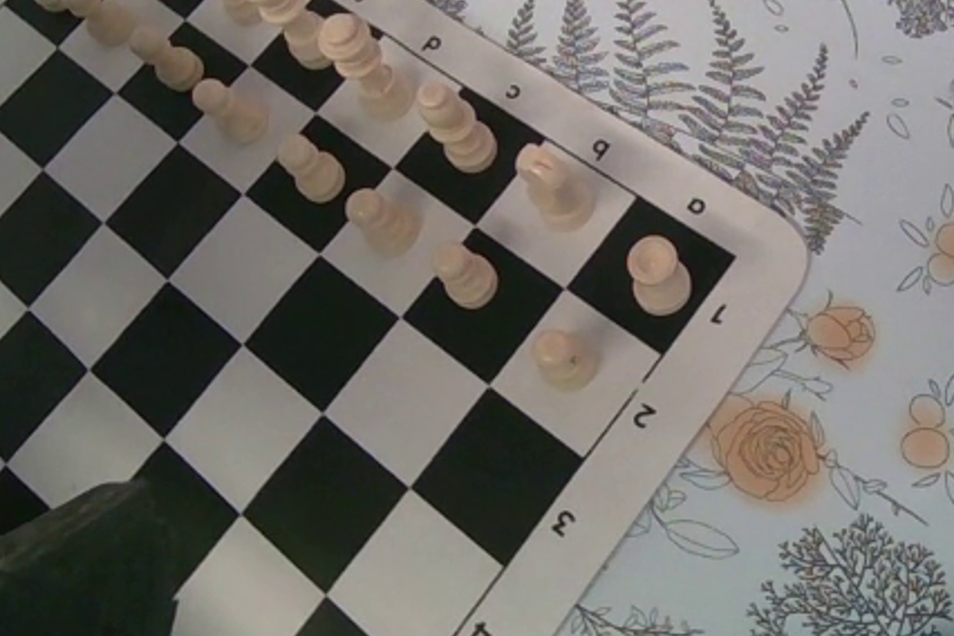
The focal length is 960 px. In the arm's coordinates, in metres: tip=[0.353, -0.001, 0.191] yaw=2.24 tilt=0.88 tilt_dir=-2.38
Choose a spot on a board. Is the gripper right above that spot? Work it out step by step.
Board: pixel (30, 305)
Spot straight below the gripper: (709, 596)
Gap right in the picture ≈ -0.228 m
Gap up in the picture ≈ 0.089 m
Picture right, in the arm's axes = (cos(yaw), sin(yaw)) = (cos(2.24), sin(2.24)) = (-0.620, 0.784)
Picture up, in the arm's axes = (-sin(yaw), cos(yaw)) = (-0.784, -0.620)
Move = gap right * picture right + gap up * picture up = -0.228 * (-0.620, 0.784) + 0.089 * (-0.784, -0.620) = (0.072, -0.234) m
New position = tip + move = (0.353, -0.001) + (0.072, -0.234) = (0.425, -0.235) m
Length of the move = sqrt(0.072^2 + (-0.234)^2) = 0.245 m
Lined up (within 0.02 m)? 0.245 >= 0.02, so no
